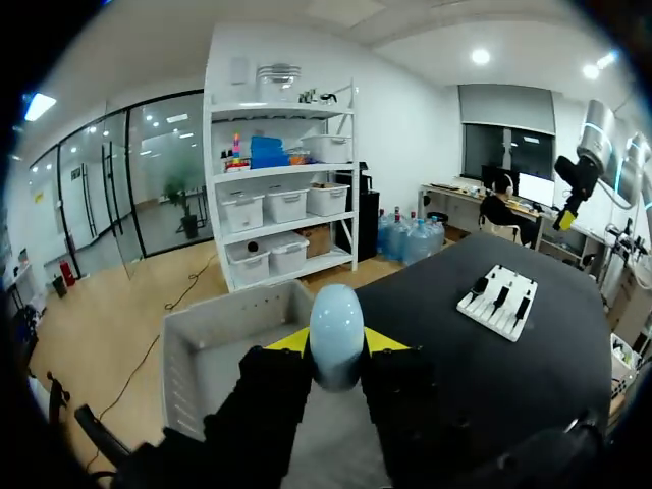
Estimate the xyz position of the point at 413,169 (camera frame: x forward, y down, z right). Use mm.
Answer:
(2638, -1071, 1047)

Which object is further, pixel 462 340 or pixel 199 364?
pixel 462 340

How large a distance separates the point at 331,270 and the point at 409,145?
190.8cm

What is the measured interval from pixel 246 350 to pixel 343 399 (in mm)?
174

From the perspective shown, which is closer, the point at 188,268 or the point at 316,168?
the point at 316,168

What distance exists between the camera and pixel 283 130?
1.70 m

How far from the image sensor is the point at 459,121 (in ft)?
8.47

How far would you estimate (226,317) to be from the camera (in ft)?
1.00

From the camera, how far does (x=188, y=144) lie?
2.02 m

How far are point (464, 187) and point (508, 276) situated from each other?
2571mm

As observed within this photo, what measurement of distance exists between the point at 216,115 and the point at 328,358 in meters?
1.67

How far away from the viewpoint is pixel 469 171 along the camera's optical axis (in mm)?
2826

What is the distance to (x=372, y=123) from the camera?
210.3 cm

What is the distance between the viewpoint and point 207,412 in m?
0.18

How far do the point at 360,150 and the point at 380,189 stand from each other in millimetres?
548

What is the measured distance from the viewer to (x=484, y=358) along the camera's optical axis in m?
0.26

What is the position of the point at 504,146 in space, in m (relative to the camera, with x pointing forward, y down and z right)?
(2.162, -1.520, 2.505)

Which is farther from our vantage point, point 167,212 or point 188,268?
point 167,212

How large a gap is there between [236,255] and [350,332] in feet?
5.01

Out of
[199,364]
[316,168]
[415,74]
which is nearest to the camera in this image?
[199,364]

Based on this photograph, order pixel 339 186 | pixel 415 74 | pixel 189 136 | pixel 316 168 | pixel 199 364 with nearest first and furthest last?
pixel 199 364, pixel 316 168, pixel 339 186, pixel 189 136, pixel 415 74

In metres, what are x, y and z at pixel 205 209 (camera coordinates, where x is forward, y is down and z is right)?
(2.554, -0.547, -1.814)

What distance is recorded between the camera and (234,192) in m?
1.67
